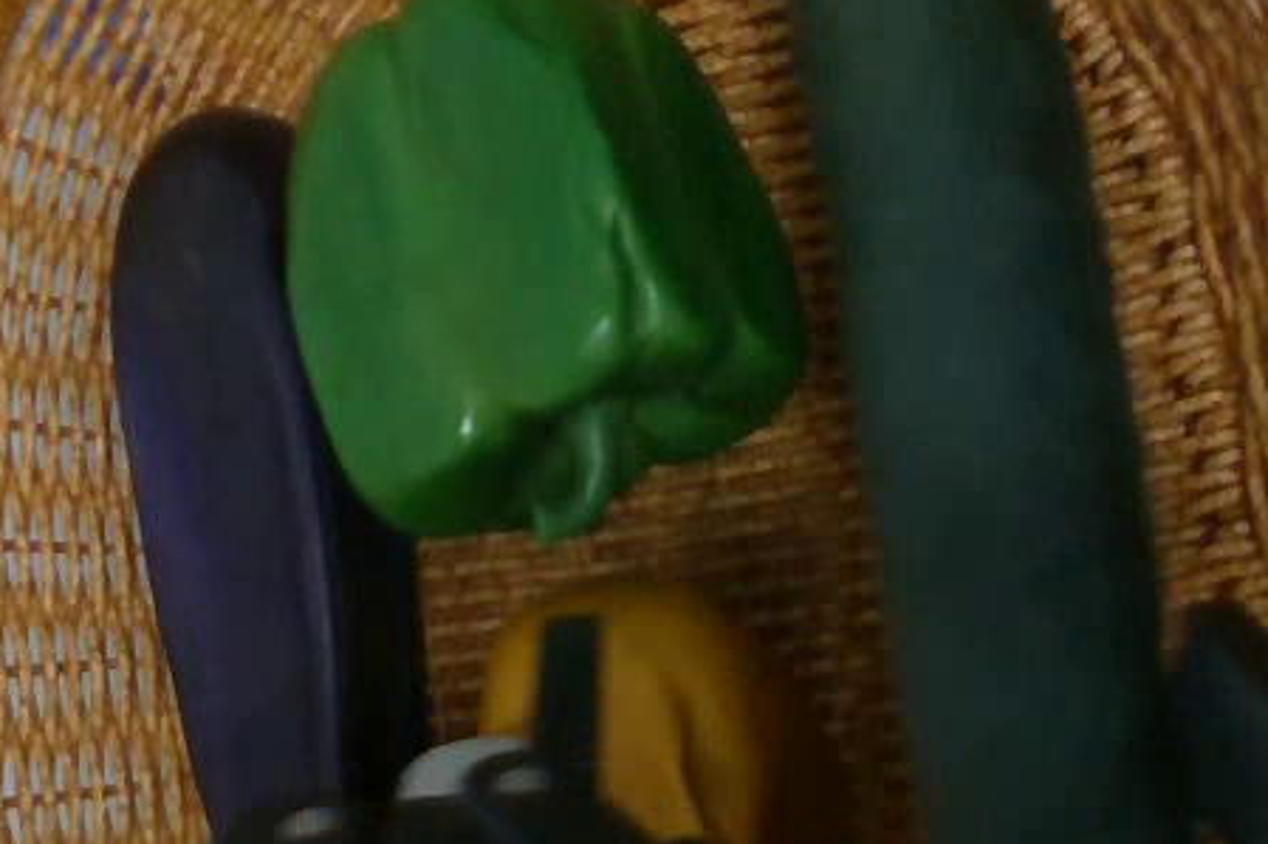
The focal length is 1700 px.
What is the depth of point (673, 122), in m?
0.25
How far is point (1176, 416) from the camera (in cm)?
25.4
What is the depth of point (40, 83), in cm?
29.1
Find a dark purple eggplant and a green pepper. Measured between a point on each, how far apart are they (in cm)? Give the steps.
Dark purple eggplant: pixel (232, 523), depth: about 27.4 cm
Green pepper: pixel (532, 238), depth: about 23.5 cm
Gap in the image plane: about 6.4 cm
Depth gap = 27.4 - 23.5 = 3.9 cm
Total distance = sqrt(gap in the image plane^2 + depth gap^2) = sqrt(6.4^2 + 3.9^2) = 7.5 cm
